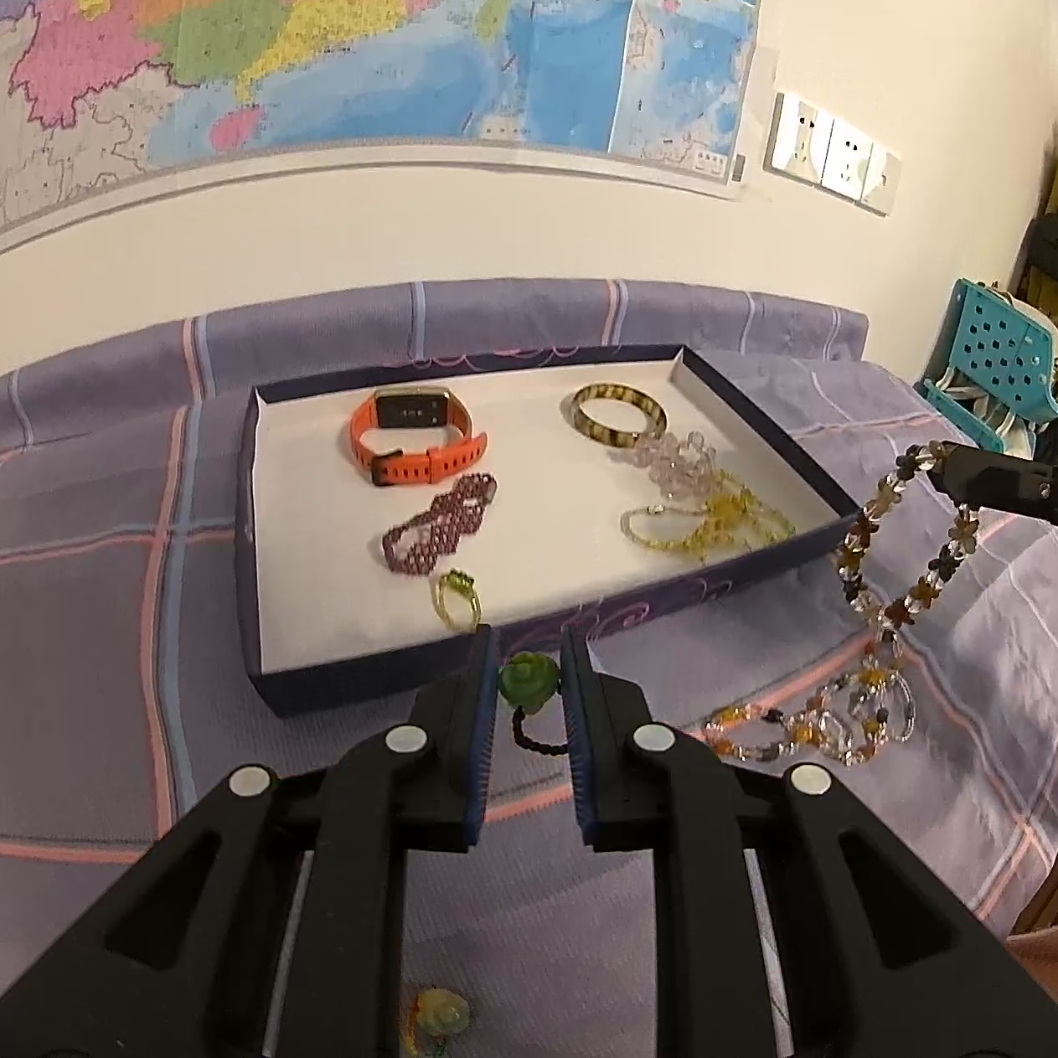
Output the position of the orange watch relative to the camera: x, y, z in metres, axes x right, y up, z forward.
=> [-0.073, 0.057, 0.277]
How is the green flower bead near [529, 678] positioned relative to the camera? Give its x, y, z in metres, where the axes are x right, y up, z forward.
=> [0.001, -0.040, 0.120]
